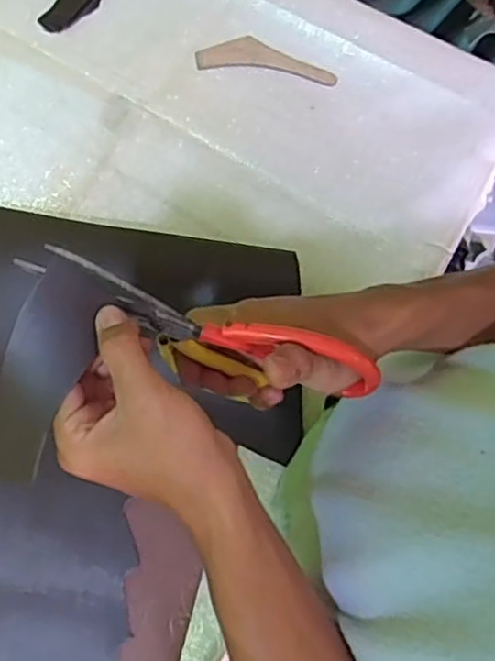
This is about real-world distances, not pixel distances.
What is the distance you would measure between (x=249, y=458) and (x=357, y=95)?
15.60 inches

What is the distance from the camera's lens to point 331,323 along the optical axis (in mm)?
392

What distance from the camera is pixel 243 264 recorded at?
24.29 inches

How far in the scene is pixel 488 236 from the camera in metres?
1.55

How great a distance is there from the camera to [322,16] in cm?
72.3

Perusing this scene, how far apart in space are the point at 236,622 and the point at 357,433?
0.14m

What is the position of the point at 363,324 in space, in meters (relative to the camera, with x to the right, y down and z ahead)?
(0.062, -0.008, 0.395)

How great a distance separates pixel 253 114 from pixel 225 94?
0.123ft

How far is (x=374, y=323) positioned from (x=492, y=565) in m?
0.15

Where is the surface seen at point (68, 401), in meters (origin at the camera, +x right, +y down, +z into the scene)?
(-0.096, 0.035, 0.346)

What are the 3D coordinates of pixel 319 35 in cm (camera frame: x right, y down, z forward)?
(7.6, -33.1, 71.8)

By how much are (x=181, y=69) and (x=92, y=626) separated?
1.798 feet

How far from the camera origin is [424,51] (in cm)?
72.7

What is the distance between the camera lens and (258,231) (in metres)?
0.67

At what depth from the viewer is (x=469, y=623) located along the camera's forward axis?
28.5cm

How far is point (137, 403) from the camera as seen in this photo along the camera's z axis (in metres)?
0.33

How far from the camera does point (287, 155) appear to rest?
69.5 cm
